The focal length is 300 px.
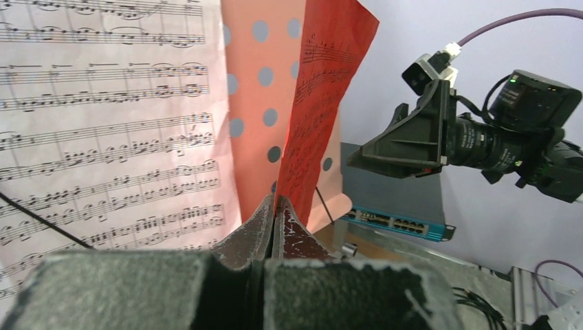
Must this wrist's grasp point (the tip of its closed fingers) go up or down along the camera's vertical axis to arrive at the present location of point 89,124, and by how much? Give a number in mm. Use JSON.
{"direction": "up", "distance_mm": 48}

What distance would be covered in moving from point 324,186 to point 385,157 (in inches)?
3.97

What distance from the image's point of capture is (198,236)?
28.3cm

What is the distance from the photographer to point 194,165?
10.56 inches

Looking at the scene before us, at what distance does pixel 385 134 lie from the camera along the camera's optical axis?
32.5cm

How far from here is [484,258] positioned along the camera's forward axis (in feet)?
2.919

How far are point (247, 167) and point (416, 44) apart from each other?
2.058ft

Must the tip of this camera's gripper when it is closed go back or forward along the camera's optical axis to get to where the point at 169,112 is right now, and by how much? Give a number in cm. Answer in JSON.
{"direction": "forward", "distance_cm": 9.6}

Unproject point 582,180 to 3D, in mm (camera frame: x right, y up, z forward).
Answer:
(333, -15, 335)

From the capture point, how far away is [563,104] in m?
0.303

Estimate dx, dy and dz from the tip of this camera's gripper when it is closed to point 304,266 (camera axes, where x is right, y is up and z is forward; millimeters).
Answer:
(8, 6, -116)

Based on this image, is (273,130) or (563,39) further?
(563,39)

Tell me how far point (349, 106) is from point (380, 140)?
23.35 inches

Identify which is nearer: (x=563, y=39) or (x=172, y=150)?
(x=172, y=150)

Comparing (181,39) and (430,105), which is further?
(430,105)

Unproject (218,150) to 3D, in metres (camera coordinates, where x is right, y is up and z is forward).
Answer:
(-0.068, 0.016, 0.279)

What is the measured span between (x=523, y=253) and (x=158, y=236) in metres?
0.967

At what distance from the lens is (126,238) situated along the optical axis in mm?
249

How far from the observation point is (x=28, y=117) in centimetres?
19.1

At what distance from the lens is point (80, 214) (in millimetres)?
224

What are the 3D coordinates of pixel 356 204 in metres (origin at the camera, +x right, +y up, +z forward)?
(0.137, -0.078, 0.619)

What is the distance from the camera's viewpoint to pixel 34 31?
0.182 metres

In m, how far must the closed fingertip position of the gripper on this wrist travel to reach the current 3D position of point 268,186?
0.188

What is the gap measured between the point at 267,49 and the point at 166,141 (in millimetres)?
134

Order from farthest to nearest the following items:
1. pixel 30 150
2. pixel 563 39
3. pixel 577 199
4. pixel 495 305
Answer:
pixel 495 305 → pixel 563 39 → pixel 577 199 → pixel 30 150

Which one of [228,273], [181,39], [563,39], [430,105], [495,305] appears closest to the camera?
[228,273]

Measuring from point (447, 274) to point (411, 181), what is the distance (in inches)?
13.94
